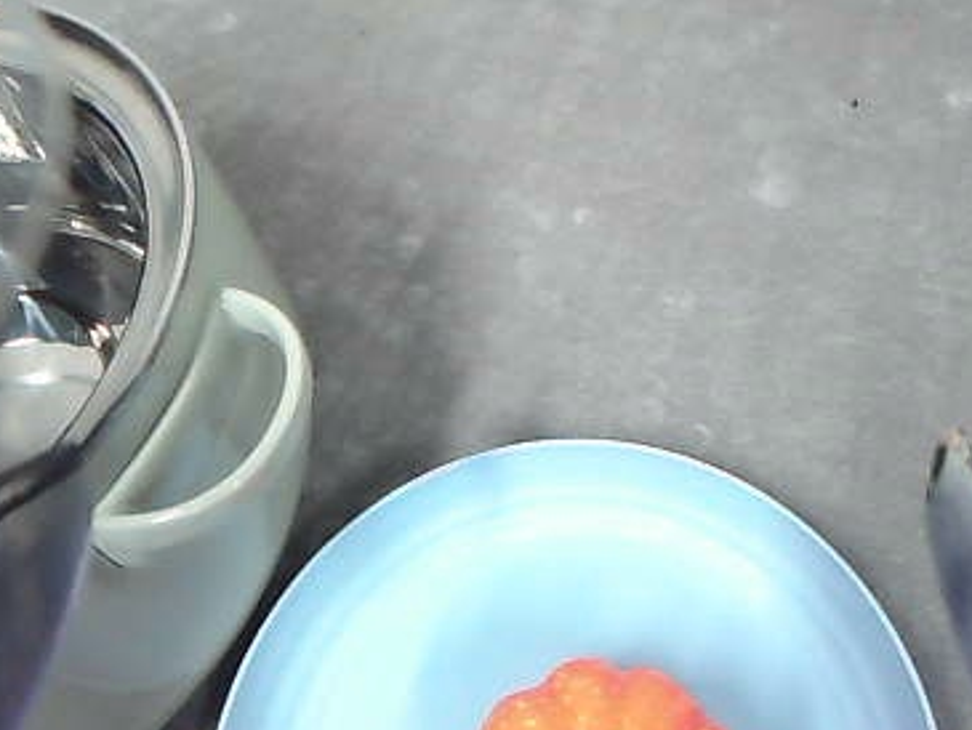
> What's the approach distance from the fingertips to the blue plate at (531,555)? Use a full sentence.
Measured along the approach axis, the fingertips are short of the blue plate at (531,555) by 20.5 centimeters.
